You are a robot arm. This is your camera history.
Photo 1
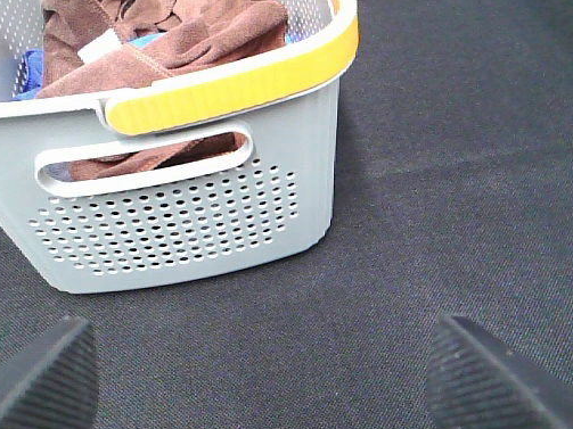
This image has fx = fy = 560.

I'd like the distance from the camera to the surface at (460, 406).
About 4.2 inches
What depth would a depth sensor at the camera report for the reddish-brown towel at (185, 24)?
About 17.5 inches
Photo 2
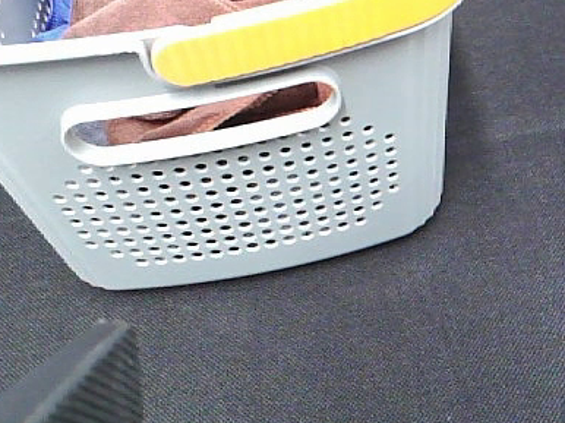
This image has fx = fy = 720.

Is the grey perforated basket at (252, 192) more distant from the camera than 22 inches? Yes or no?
No
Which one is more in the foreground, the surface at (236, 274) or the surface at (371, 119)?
The surface at (371, 119)
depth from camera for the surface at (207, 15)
About 15.0 inches
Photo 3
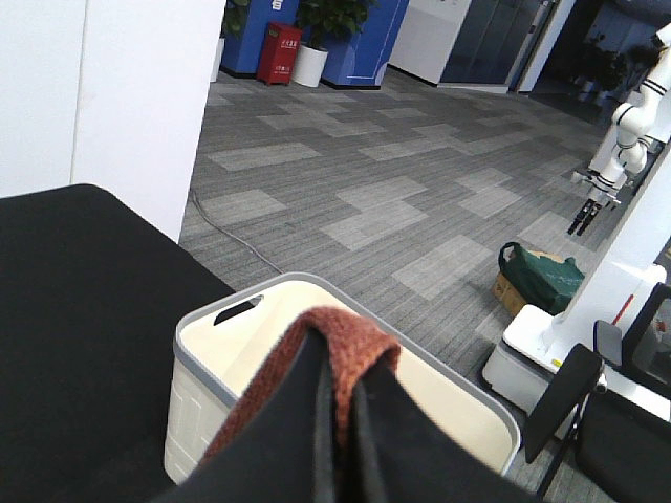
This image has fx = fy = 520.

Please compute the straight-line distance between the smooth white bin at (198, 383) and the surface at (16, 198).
About 29.4 inches
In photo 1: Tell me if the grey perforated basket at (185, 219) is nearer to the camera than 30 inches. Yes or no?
Yes
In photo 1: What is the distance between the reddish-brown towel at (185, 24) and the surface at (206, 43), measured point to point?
About 1.0 inches
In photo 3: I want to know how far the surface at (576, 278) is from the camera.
About 104.4 inches
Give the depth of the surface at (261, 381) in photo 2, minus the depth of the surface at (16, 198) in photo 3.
-26.0 inches
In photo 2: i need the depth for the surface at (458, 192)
About 17.7 inches
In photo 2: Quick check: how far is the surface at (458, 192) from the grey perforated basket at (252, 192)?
About 5.9 inches
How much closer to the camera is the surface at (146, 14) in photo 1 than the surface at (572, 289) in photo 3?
76.5 inches
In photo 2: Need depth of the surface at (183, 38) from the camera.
About 11.0 inches
